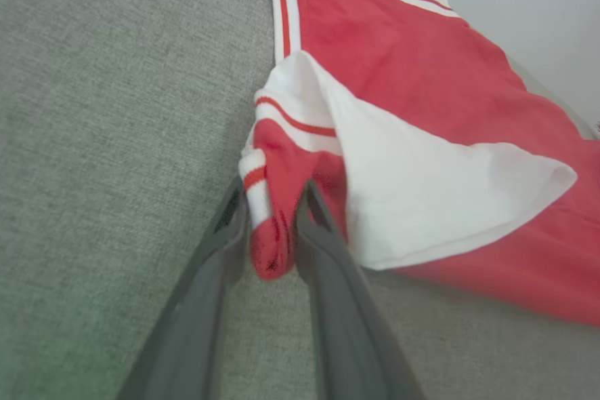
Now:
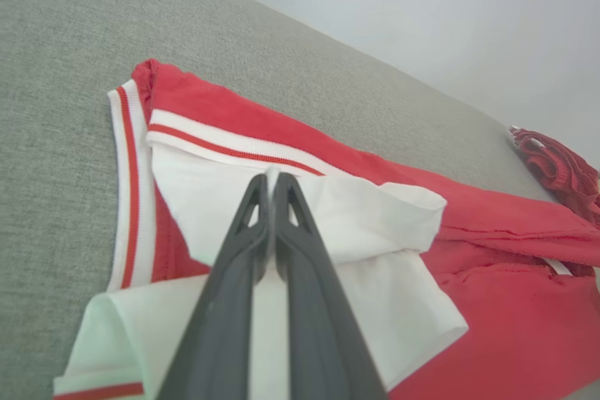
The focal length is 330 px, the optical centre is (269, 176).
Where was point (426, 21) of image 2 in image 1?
[528, 4]
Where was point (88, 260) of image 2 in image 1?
[255, 76]
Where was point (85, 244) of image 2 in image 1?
[253, 65]
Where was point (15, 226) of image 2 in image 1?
[205, 35]
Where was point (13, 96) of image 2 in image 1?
out of view
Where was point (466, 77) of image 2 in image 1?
[556, 73]
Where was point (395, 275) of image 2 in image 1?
[502, 162]
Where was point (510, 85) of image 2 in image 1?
out of view
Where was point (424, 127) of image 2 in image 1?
hidden
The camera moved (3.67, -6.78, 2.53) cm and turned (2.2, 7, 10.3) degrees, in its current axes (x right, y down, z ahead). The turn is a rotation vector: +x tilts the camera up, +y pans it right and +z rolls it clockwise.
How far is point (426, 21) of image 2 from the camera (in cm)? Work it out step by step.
Match in image 1: (528, 4)
Lens distortion: too large to triangulate
Depth by eye ~ 61.7 cm
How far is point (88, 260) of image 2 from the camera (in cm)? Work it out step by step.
Match in image 1: (255, 76)
Lens distortion: small
Without the rotation = (255, 76) rotated by (-2.2, -7, -10.3) degrees = (198, 96)
Disparity in y = 96 - 260 = -164 px
Pixels from centre = 96 - 176 = -80 px
Depth = (focal length * move down - pixels from centre * move ahead) / disparity = (330 * (-6.78) - (-80) * 2.53) / (-164) = (-2237.4 - (-202.4)) / (-164) = -2035 / (-164) = 12.4 cm
